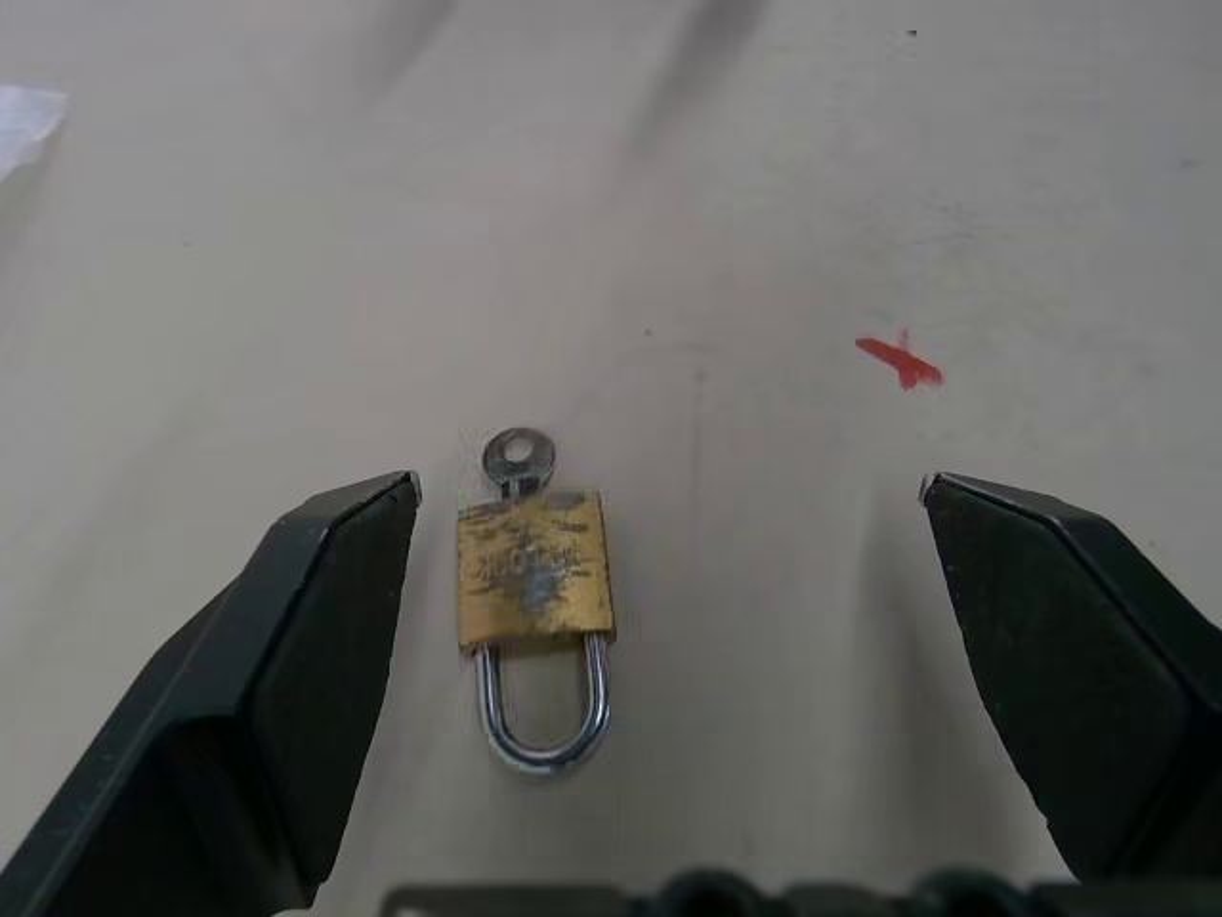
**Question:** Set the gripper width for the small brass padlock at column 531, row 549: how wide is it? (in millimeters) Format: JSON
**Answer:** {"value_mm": 22}

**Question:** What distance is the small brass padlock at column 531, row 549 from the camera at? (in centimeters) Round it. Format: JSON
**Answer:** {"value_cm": 11}

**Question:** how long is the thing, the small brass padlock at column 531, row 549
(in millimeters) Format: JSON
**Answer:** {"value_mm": 54}

